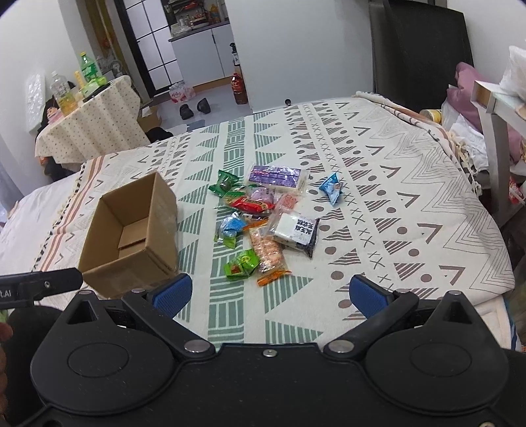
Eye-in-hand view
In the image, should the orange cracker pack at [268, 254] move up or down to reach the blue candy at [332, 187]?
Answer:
Up
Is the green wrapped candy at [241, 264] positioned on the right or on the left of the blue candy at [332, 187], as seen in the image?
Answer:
Left
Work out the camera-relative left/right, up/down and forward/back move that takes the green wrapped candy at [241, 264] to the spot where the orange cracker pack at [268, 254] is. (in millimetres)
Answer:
Right: 38 mm, up: 14 mm, forward: 7 mm
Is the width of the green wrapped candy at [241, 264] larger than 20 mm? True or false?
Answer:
True
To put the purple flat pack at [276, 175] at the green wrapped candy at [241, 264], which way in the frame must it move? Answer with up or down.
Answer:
Down
